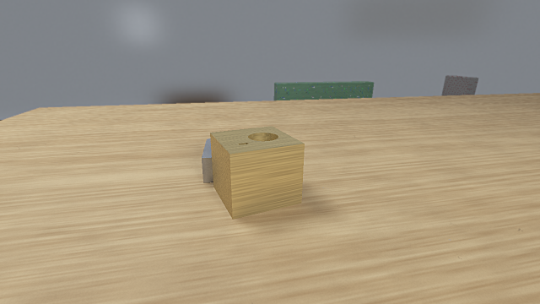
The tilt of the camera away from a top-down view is 71 degrees.
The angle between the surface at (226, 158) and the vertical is 0 degrees.
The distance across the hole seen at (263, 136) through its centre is 2.7 cm.
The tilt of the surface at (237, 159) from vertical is 0 degrees.
